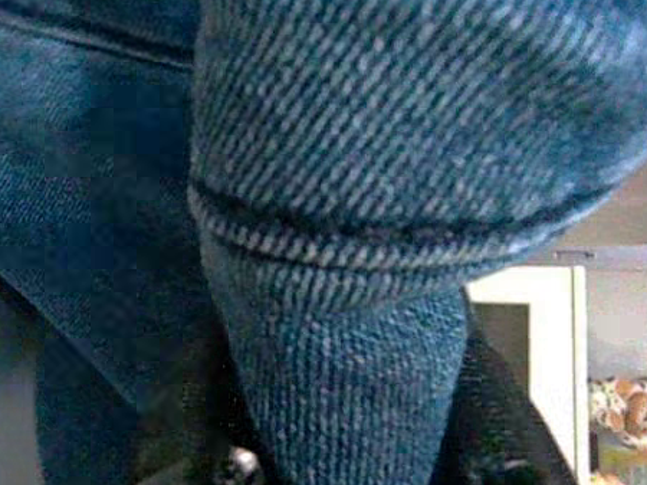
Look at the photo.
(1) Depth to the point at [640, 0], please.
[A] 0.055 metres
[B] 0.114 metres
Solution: A
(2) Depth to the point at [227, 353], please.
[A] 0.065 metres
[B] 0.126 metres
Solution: A
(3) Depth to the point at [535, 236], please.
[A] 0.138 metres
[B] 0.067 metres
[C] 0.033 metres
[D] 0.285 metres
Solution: B
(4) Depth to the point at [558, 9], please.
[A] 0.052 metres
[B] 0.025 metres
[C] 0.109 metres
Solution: A
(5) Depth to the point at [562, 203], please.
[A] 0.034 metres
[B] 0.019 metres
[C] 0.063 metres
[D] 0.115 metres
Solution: C
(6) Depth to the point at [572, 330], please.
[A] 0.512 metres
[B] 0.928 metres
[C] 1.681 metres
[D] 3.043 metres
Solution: B
